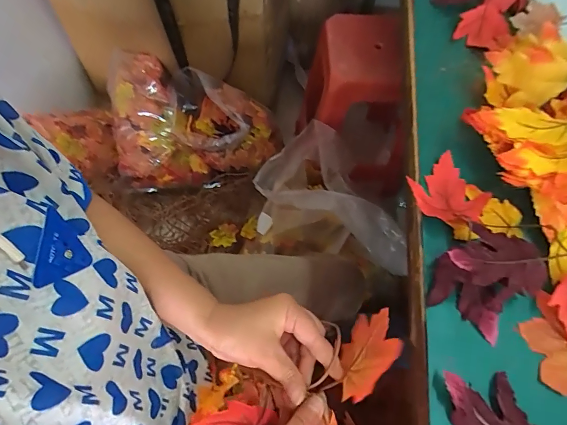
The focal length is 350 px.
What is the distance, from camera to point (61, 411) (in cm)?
22.1

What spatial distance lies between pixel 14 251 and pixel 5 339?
2.07 inches

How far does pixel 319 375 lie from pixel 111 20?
1152mm

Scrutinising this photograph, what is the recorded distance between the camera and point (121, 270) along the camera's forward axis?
1.032 ft

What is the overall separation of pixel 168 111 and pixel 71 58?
49.4 centimetres

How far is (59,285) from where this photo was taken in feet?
0.806

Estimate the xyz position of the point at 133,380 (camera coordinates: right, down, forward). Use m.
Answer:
(-0.134, 0.150, 0.310)

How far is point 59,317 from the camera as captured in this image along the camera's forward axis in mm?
239

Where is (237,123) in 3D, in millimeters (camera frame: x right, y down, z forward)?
(-131, -256, 1005)

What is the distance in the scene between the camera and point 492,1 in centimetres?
53.1

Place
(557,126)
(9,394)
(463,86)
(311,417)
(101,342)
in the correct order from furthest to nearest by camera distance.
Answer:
(463,86)
(557,126)
(311,417)
(101,342)
(9,394)

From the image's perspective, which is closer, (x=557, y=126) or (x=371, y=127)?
(x=557, y=126)

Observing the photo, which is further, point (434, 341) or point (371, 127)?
point (371, 127)

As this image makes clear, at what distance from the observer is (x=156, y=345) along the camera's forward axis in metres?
0.359

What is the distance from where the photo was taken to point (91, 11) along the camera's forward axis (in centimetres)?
105.3

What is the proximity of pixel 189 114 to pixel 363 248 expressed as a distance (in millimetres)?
679

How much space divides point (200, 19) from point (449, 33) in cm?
73.0

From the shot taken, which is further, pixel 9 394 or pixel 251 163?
pixel 251 163

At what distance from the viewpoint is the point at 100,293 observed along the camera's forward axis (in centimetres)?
27.6

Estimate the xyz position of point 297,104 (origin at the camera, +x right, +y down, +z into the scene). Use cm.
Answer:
(5.7, -43.0, 139.7)

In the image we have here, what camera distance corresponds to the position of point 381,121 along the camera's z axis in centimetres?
142.1

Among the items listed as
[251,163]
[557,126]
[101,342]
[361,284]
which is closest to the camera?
[101,342]

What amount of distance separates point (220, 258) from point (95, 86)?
45.01 inches
